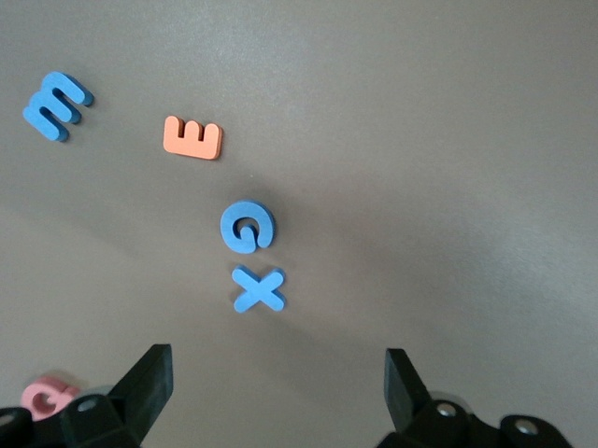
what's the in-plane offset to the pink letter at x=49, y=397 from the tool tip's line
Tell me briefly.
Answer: That's 6.8 inches to the left and 2.7 inches down.
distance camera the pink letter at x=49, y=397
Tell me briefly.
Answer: 10.2 inches, roughly.
